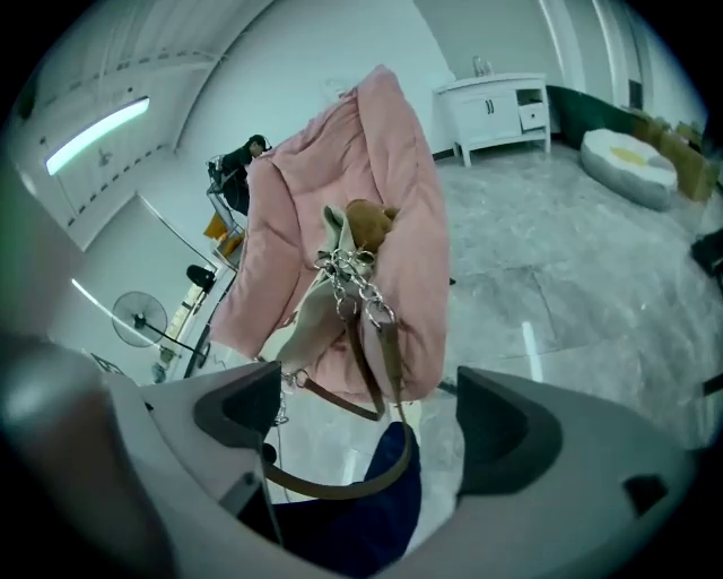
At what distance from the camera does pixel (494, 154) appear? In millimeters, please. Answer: 1236
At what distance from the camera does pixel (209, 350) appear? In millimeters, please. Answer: 1826
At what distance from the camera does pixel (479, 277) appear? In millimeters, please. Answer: 695
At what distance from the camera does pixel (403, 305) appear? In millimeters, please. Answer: 130
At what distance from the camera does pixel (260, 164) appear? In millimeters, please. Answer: 532
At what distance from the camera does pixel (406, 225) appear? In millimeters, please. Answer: 205
